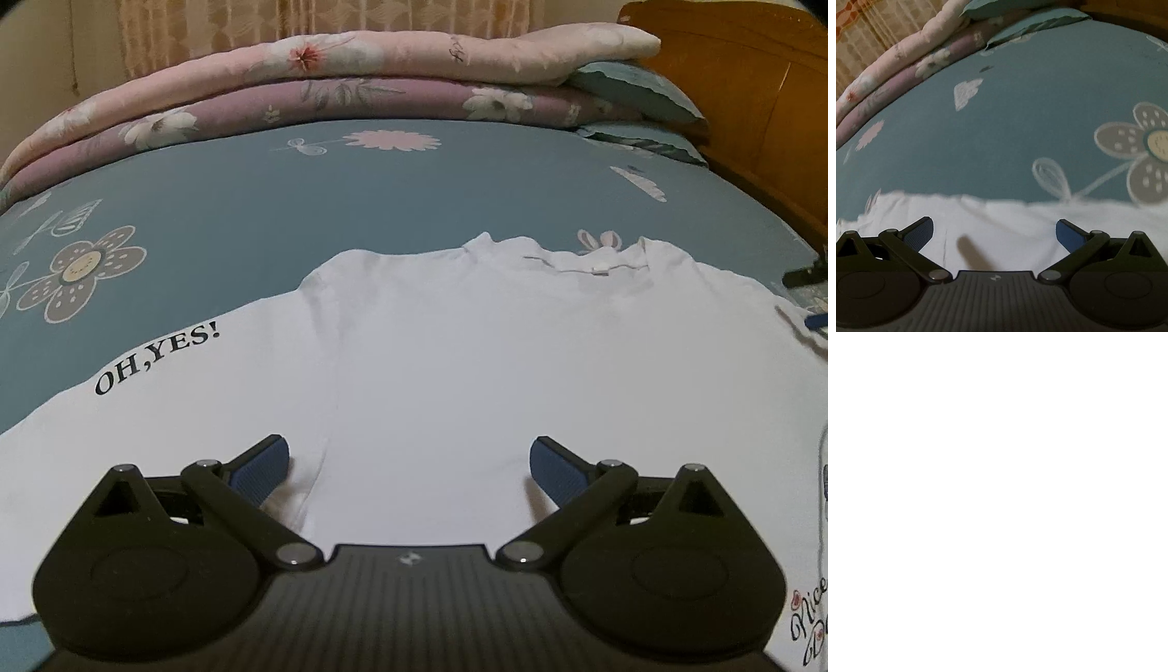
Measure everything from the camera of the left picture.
In this photo, of the bed at (415, 170) and the white long-sleeved shirt at (466, 362), the one closer to the camera is the white long-sleeved shirt.
Of the point at (475, 145) and the point at (567, 122), the more remote from the camera is the point at (567, 122).
The distance between the lens and the point at (596, 90) is 70.7 cm.
From where the picture was taken, the point at (729, 252) is about 35.7 cm away.
